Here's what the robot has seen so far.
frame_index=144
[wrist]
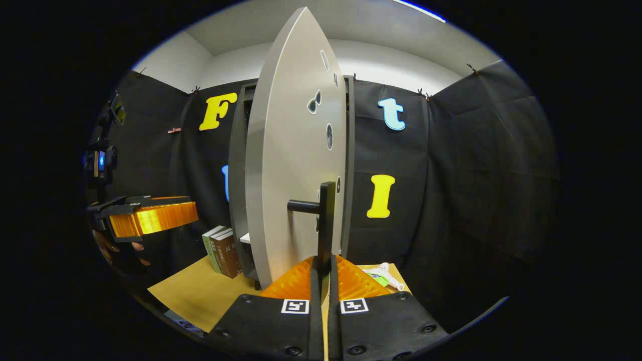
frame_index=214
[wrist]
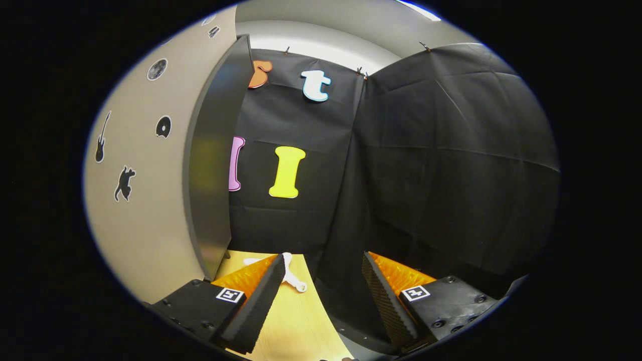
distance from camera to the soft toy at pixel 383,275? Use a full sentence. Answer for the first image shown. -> The image puts the soft toy at pixel 383,275 at a depth of 0.594 m.
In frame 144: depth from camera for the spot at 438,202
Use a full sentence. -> The distance between the lens and the spot at 438,202 is 0.840 m.
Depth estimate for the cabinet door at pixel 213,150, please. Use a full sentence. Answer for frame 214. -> From where the picture was taken, the cabinet door at pixel 213,150 is about 0.363 m away.
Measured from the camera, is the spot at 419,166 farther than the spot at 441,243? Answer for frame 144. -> yes
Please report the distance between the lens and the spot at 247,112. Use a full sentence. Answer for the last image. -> The scene depth at the spot at 247,112 is 0.703 m.
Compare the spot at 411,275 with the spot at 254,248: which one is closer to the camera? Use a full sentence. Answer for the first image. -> Of the spot at 411,275 and the spot at 254,248, the shallower in depth is the spot at 254,248.
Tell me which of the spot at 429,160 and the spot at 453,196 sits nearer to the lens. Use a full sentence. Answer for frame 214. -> Checking the spot at 429,160 against the spot at 453,196, the one with less depth is the spot at 453,196.
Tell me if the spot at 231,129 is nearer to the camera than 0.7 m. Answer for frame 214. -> yes
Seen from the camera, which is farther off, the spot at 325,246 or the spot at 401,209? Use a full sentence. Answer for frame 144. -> Looking at the spot at 325,246 and the spot at 401,209, the one further back is the spot at 401,209.
